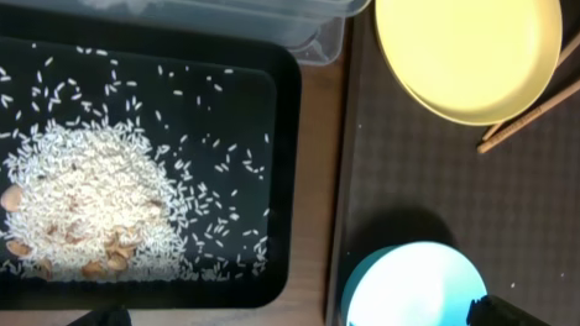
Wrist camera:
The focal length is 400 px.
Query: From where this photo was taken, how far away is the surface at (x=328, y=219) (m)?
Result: About 0.330 m.
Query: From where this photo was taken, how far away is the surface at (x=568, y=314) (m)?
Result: About 0.381 m.
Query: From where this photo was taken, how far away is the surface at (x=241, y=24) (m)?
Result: About 0.275 m.
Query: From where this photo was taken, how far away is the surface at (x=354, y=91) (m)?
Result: About 0.338 m.
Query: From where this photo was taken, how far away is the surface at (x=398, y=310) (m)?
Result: About 0.337 m.
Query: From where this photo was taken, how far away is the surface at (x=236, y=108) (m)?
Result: About 0.316 m.
